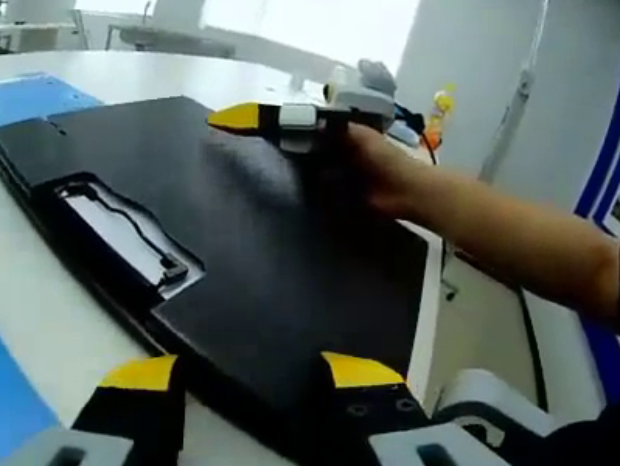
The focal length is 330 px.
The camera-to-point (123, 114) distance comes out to 257 millimetres.
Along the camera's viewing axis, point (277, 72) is 1585 millimetres out.
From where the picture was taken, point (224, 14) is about 2240 millimetres away.
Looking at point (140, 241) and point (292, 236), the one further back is point (292, 236).
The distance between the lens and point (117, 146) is 212 millimetres.
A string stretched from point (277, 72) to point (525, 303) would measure 2295 millimetres.
